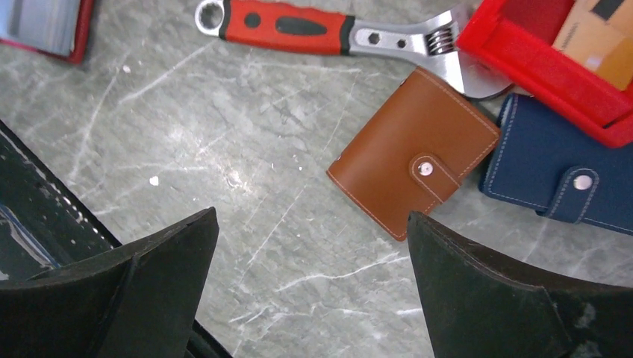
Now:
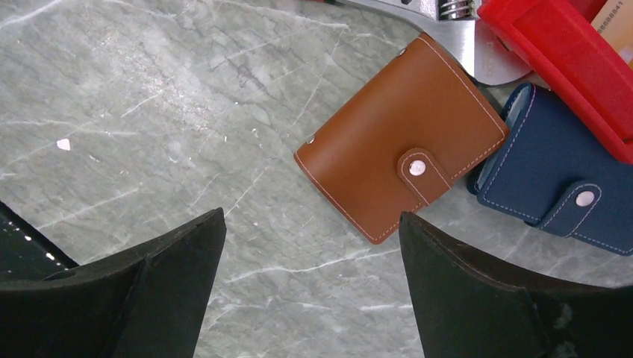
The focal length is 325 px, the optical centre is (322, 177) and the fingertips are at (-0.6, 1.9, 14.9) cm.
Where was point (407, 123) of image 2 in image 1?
[413, 134]
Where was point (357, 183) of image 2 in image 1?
[379, 188]
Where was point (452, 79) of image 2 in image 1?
[445, 96]
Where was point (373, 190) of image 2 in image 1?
[392, 192]
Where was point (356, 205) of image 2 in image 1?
[381, 209]
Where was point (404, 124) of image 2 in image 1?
[411, 135]
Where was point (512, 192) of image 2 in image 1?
[514, 183]
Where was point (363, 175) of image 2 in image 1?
[382, 181]
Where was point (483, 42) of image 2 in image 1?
[466, 66]
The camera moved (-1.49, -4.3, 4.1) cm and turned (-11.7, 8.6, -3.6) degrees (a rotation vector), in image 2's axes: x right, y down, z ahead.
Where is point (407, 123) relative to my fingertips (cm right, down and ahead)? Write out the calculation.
Match in image 1: (413, 134)
Lens distortion: small
Corrected for the turn = (413, 134) rotated by (11.7, -8.6, 3.6) degrees = (370, 71)
Parallax in y = 71 − 123 = -52 px
Pixels from centre = 71 − 177 = -106 px
Depth = (focal length × move down − pixels from centre × move ahead) / parallax = (325 × (-4.3) − (-106) × 4.1) / (-52) = (-1397.5 − (-434.6)) / (-52) = -962.9 / (-52) = 18.5 cm
Right of the camera = (x − centre x) × depth / focal length = (407 − 322) × 18.5 / 325 = 4.8 cm
Down from the camera = (y − centre y) × depth / focal length = (123 − 177) × 18.5 / 325 = -3.1 cm
From the fingertips = (right, down, depth) − fingertips = (4.8, -3.1, 18.5) − (-0.6, 1.9, 14.9) = (5.4, -5.0, 3.6) cm
If I closed now, would that point be between the fingertips? no
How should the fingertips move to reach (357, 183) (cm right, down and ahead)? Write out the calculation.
Match in image 1: (379, 188)
Lens distortion: small
Corrected for the turn = (379, 188) rotated by (11.7, -8.6, 3.6) degrees = (331, 123)
Parallax in y = 123 − 183 = -60 px
Pixels from centre = 123 − 177 = -54 px
Depth = (focal length × move down − pixels from centre × move ahead) / parallax = (325 × (-4.3) − (-54) × 4.1) / (-60) = (-1397.5 − (-221.4)) / (-60) = -1176.1 / (-60) = 19.6 cm
Right of the camera = (x − centre x) × depth / focal length = (357 − 322) × 19.6 / 325 = 2.1 cm
Down from the camera = (y − centre y) × depth / focal length = (183 − 177) × 19.6 / 325 = 0.4 cm
From the fingertips = (right, down, depth) − fingertips = (2.1, 0.4, 19.6) − (-0.6, 1.9, 14.9) = (2.7, -1.5, 4.7) cm
If I closed now, would that point be between the fingertips? no
